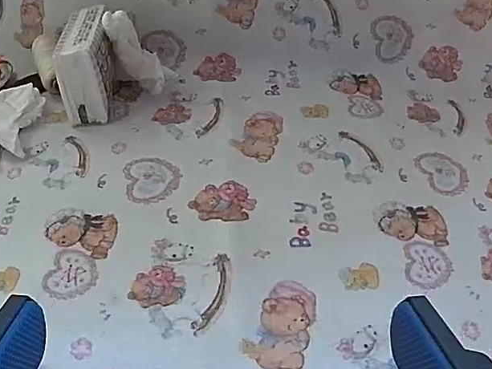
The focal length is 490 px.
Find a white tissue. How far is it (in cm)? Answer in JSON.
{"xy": [136, 61], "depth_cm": 30.9}
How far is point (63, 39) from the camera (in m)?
0.284
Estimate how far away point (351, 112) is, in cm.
31.1
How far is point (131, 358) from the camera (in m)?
0.184
